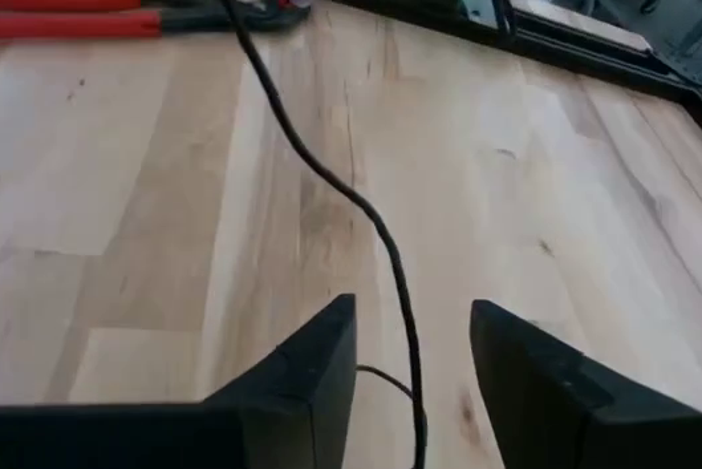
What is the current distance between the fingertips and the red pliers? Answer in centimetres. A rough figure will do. Roughly 30 cm
